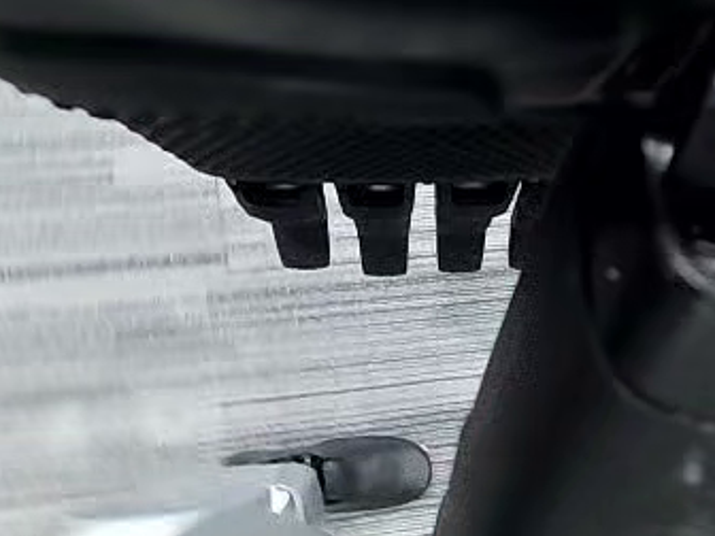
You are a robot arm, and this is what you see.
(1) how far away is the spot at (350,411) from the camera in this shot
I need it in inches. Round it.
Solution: ~23 inches
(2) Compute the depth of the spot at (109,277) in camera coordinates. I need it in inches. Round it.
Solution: ~24 inches
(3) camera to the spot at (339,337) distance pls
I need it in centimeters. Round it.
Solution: ~60 centimeters
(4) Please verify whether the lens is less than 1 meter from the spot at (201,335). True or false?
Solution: true
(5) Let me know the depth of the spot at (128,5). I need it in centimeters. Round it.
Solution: ~6 centimeters
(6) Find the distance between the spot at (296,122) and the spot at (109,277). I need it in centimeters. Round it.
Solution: ~58 centimeters
